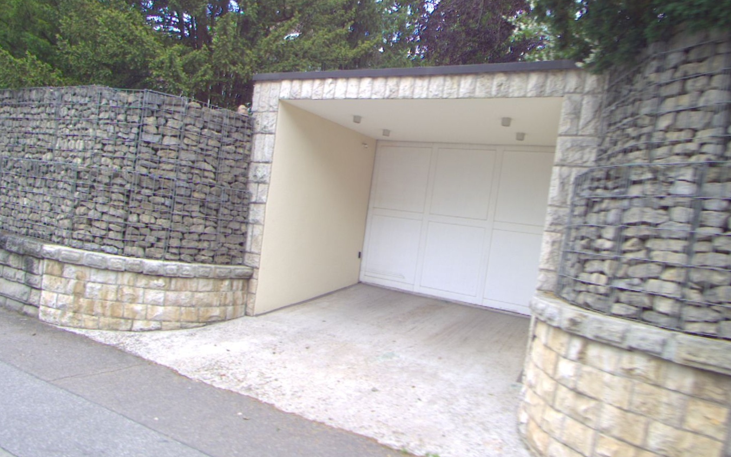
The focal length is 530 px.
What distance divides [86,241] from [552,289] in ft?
18.3

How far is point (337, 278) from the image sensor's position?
9044 mm

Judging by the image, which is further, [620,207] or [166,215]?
[166,215]

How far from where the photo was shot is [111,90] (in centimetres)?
821

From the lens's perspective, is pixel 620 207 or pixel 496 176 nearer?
pixel 620 207

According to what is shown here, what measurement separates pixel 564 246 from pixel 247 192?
432 cm

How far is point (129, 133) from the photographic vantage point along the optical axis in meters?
6.83

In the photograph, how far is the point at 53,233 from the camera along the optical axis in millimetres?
7003

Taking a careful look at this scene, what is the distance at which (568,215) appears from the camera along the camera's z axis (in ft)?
17.2

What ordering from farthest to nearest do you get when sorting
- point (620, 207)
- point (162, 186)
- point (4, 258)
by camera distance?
point (4, 258)
point (162, 186)
point (620, 207)

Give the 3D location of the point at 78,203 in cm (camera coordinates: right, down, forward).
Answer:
(-357, -29, 680)

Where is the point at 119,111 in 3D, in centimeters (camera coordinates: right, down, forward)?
(-308, -139, 688)

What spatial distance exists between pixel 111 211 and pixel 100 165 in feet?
2.14

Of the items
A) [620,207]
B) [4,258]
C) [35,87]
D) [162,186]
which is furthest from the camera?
[35,87]

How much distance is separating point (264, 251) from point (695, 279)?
18.2 feet

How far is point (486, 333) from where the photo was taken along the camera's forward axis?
7.07 m

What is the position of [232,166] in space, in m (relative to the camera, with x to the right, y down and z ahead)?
(-1.81, -0.81, 7.45)

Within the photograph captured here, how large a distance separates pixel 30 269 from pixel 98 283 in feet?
3.69

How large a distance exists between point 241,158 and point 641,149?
5.25m

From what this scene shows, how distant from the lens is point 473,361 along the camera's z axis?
5.96 m

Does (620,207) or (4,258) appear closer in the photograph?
(620,207)

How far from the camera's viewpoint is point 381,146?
956cm

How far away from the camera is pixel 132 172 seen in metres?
6.81
